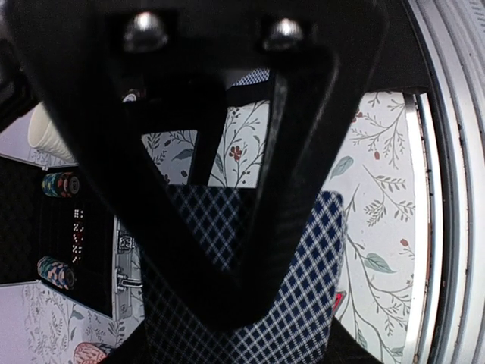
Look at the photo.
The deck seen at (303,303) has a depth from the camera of 6.0 centimetres.
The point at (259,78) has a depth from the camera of 27.5 centimetres.
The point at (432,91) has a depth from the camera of 22.5 centimetres.
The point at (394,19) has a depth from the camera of 22.7 centimetres.
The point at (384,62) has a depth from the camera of 22.8 centimetres.
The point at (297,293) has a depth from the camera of 6.0 centimetres.
